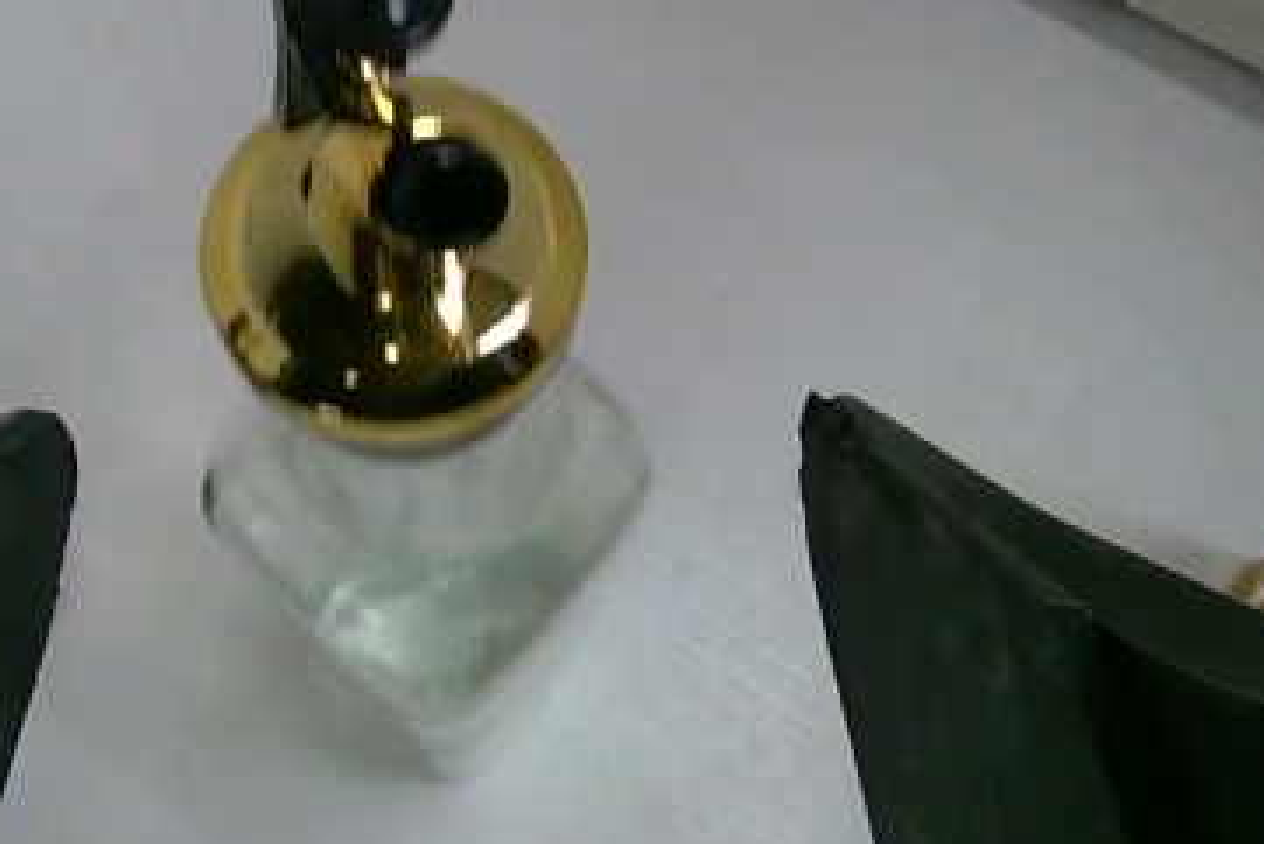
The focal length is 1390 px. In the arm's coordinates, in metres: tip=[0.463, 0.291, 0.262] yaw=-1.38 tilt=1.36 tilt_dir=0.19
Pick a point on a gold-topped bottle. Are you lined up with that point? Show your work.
Gold-topped bottle: at (456, 544)
Spot straight below the gripper: (434, 434)
Offset right in the image ~ 0.002 m
Offset up in the image ~ -0.002 m
Image right, in the arm's axes = (cos(yaw), sin(yaw)) = (cos(-1.38), sin(-1.38)) = (0.190, -0.982)
Image up, in the arm's axes = (-sin(yaw), cos(yaw)) = (0.982, 0.190)
Move = offset right * image right + offset up * image up = 0.002 * (0.190, -0.982) + (-0.002) * (0.982, 0.190) = (-0.002, -0.002) m
Goal = tip + move = (0.463, 0.291) + (-0.002, -0.002) = (0.461, 0.289) m
Distance to move = sqrt((-0.002)**2 + (-0.002)**2) = 0.003 m
Lined up (within 0.02 m)? 0.003 < 0.02, so yes
